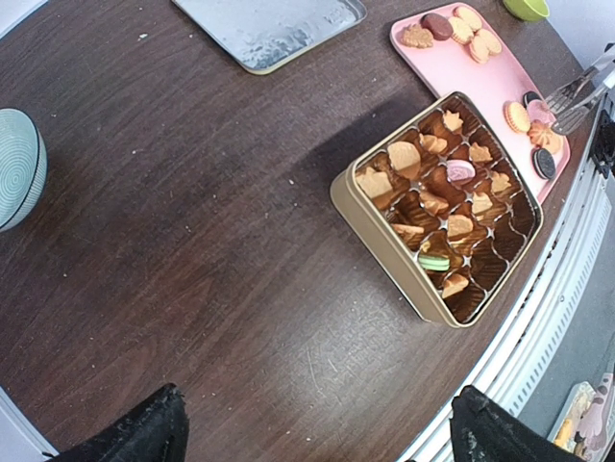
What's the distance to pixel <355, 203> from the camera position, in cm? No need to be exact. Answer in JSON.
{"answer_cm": 27}
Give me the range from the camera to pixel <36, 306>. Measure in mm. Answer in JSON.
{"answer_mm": 221}
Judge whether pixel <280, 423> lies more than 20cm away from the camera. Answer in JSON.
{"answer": true}
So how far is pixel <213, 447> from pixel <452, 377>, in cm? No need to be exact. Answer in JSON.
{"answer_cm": 26}
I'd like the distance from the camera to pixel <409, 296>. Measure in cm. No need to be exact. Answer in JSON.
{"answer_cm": 31}
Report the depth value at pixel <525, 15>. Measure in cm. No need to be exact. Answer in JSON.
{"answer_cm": 42}
